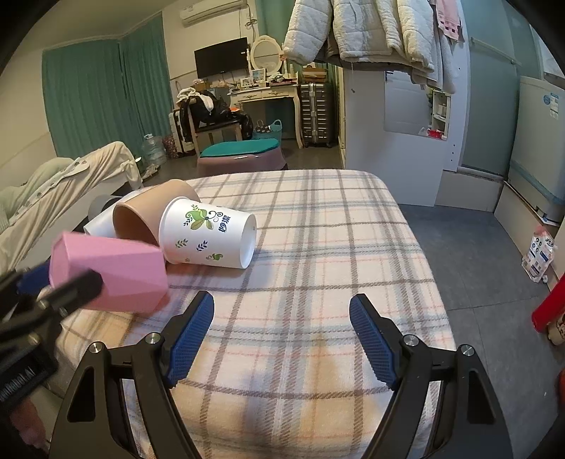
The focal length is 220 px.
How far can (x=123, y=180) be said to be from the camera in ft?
4.430

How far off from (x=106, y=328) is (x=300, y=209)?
0.917 feet

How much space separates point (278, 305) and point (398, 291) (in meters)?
0.106

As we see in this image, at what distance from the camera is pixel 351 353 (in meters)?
0.133

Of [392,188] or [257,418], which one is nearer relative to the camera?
[257,418]

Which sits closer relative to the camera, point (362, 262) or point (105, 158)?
point (362, 262)

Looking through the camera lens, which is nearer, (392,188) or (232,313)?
(232,313)

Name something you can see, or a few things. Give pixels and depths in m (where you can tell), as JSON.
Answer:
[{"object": "bed", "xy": [53, 198]}, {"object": "plaid cloth", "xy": [317, 247], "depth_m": 0.226}]

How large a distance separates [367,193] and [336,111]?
2150mm

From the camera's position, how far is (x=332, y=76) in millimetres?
1814

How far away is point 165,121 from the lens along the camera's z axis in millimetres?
2647

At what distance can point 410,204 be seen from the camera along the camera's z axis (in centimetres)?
118.2

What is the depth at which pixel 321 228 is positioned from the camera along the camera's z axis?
9.87 inches

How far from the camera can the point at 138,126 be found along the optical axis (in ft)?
9.028

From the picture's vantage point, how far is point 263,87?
185.4 cm

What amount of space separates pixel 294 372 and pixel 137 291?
13.0 centimetres

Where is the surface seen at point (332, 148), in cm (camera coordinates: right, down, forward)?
(53.0, -94.1, 213.3)

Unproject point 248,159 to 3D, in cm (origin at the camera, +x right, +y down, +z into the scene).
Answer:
(-11.1, -25.1, 67.2)
